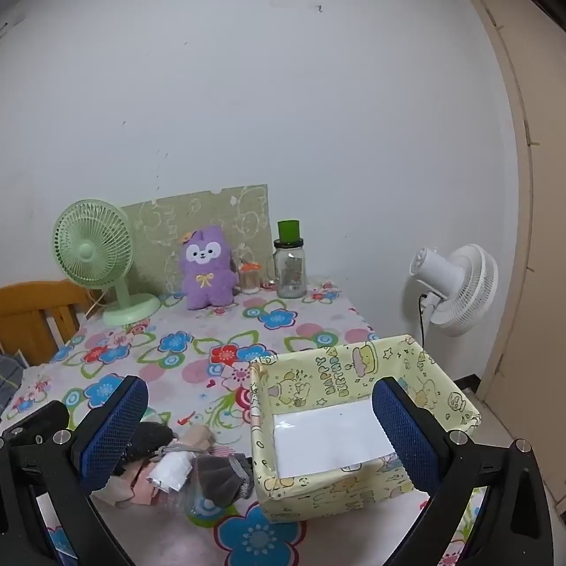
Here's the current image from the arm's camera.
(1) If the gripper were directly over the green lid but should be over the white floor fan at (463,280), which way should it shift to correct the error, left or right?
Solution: Right.
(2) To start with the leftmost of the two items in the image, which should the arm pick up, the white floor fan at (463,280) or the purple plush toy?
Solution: The purple plush toy.
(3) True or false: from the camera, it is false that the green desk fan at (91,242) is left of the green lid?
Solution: False.
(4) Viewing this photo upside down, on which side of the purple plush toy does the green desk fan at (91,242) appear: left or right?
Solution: Right.
